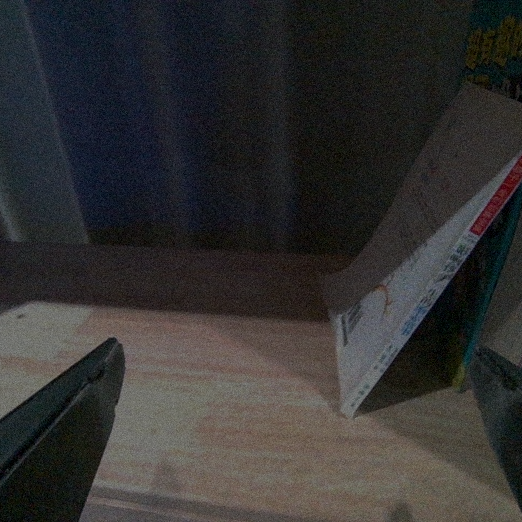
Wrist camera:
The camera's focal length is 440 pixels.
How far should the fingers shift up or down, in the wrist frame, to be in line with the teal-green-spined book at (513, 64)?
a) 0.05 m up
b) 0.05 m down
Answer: a
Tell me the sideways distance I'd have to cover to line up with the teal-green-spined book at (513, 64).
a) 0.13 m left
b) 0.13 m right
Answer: b
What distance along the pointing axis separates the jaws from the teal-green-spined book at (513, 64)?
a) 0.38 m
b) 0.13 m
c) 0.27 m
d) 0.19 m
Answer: d
